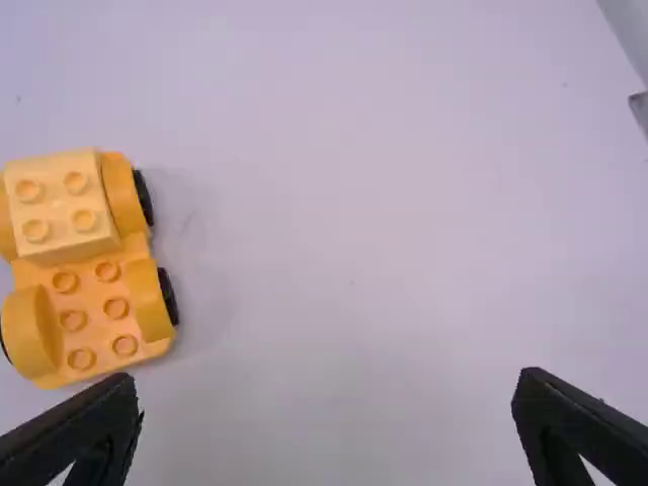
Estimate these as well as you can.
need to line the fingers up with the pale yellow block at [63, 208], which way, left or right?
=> Left
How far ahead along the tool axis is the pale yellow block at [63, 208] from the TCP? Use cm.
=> 7 centimeters
